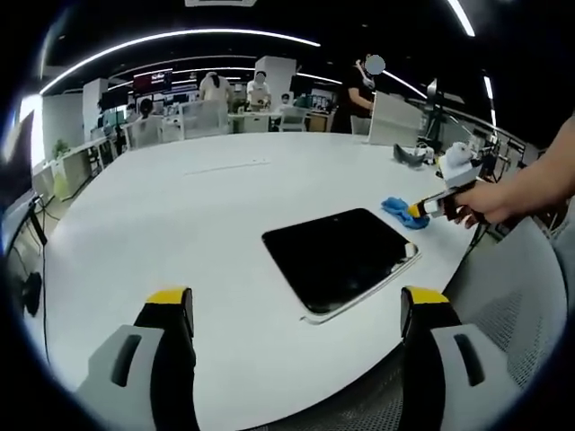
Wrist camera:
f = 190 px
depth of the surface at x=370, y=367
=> Around 14.4 centimeters
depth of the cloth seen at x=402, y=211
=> Around 37.7 centimeters
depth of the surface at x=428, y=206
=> Around 30.3 centimeters
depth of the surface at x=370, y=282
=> Around 23.9 centimeters
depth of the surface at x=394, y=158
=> Around 88.7 centimeters
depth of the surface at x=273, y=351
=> Around 16.1 centimeters
